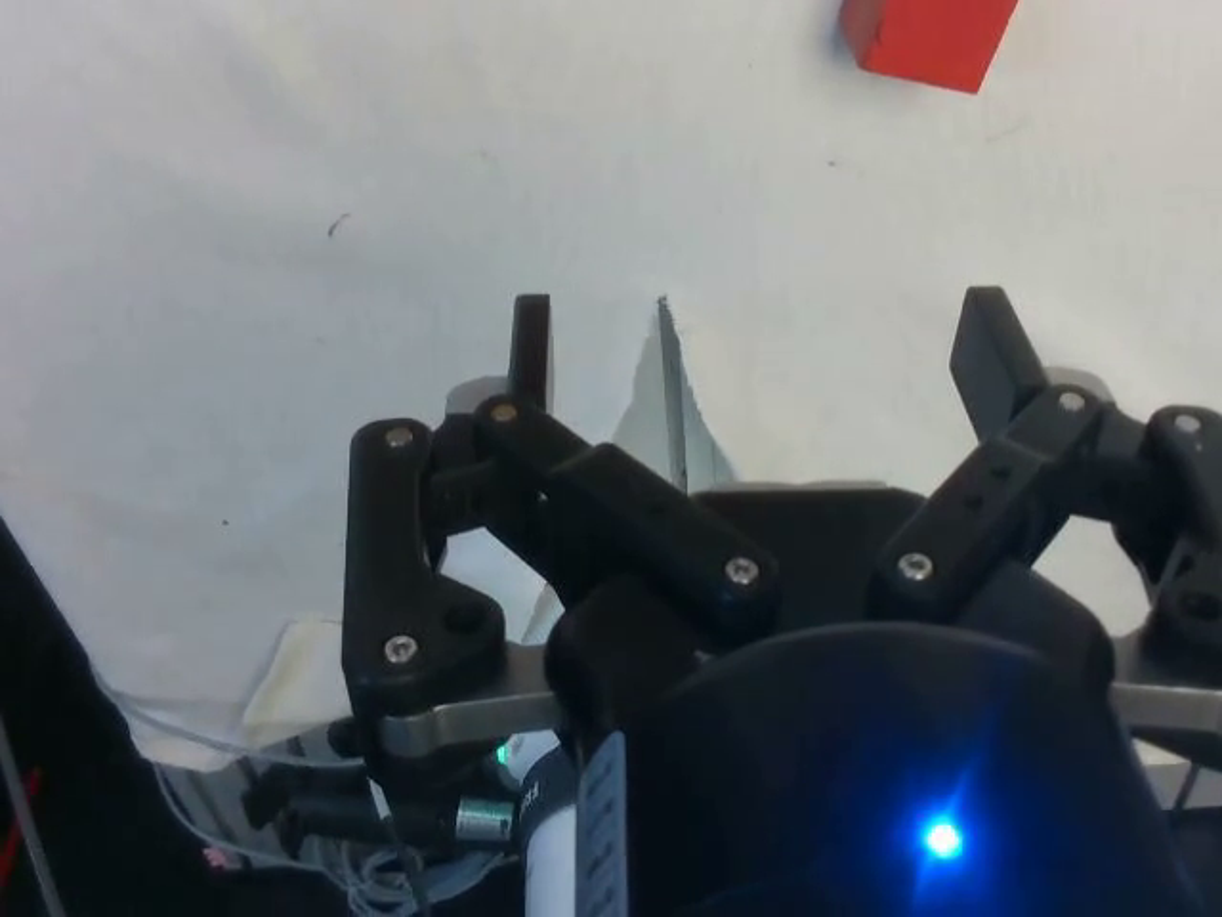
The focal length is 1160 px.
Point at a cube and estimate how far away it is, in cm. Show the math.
Position in the image: (930, 35)
Opposite edges: (844, 47), (999, 47)
Apparent size = 999 - 844 = 155 px
Real size ≈ 5.7 cm
Distance from the camera = focal length · real size / apparent size = 1160 · 5.7 / 155 = 42.7 cm
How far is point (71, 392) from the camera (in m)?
0.603
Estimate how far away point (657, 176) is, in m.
0.522
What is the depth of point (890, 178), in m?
0.526
